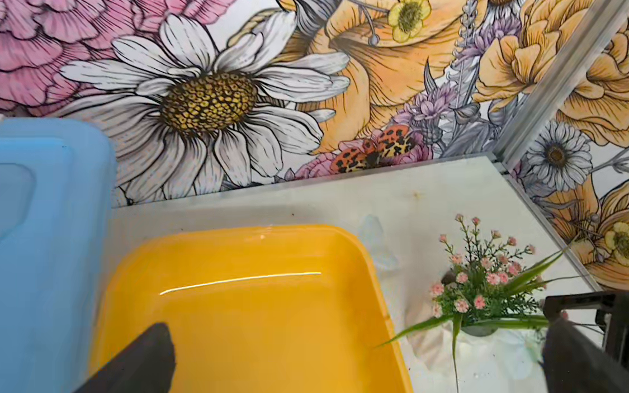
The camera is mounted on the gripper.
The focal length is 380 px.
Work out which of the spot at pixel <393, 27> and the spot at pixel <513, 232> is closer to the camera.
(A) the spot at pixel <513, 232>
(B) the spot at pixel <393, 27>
B
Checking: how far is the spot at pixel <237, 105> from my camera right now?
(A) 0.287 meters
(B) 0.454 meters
B
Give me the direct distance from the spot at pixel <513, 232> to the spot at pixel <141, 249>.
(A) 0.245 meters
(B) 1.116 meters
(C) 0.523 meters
C
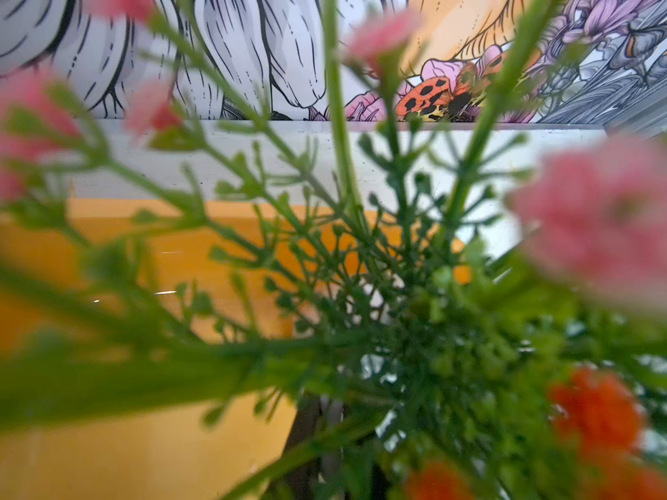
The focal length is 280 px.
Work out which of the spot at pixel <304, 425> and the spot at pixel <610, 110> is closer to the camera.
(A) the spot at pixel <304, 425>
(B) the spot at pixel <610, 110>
A
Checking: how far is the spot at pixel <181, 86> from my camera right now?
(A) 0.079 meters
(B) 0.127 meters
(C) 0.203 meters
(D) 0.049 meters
C
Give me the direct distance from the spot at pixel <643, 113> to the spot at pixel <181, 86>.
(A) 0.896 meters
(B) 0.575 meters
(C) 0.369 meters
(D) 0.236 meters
B
